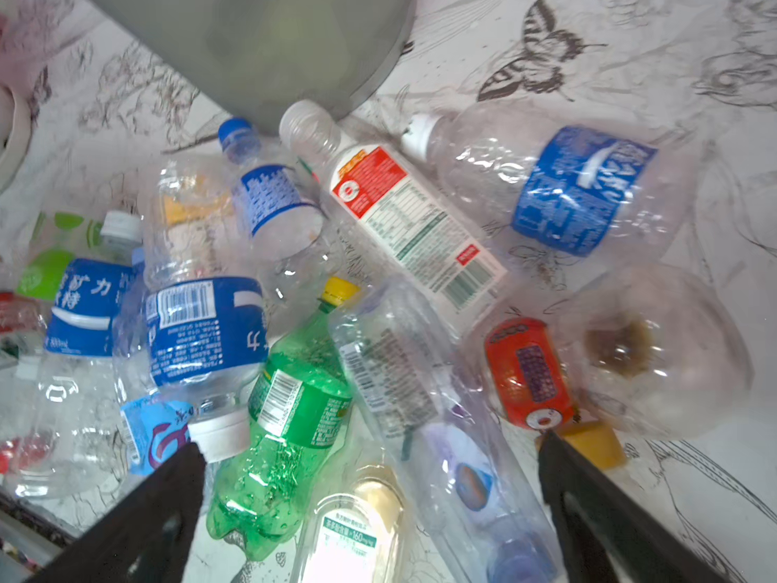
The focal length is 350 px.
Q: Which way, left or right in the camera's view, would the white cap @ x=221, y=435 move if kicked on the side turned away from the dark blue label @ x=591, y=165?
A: Right
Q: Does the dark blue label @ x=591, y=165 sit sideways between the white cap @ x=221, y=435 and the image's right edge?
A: Yes
